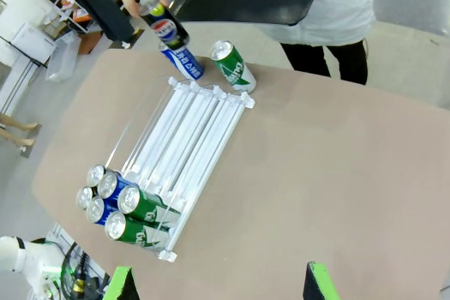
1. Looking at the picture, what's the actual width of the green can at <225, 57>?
4.9 centimeters
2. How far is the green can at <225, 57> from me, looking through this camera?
56.7 centimeters
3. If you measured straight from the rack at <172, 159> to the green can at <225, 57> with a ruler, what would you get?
25.8 centimeters
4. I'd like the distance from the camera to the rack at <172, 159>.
69.7 centimeters
